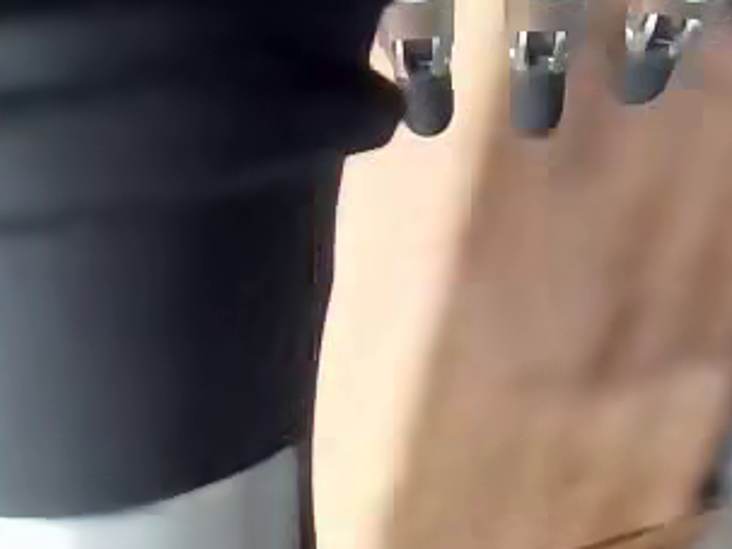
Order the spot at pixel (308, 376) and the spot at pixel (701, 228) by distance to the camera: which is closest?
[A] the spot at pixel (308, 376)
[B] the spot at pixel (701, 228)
A
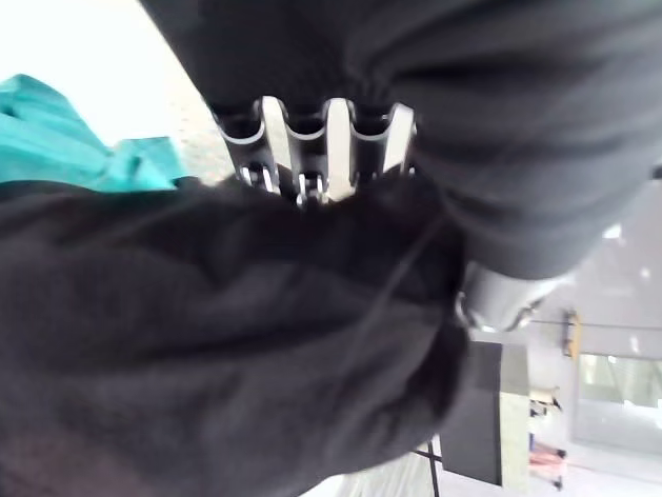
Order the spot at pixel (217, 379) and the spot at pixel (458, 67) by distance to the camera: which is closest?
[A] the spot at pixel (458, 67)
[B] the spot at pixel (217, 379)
A
